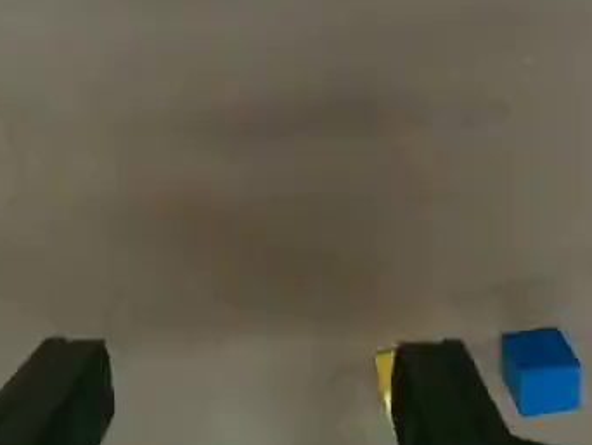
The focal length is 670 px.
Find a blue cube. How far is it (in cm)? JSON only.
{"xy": [542, 374], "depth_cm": 53.2}
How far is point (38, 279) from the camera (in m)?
0.525
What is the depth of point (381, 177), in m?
0.509
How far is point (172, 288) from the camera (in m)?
0.536
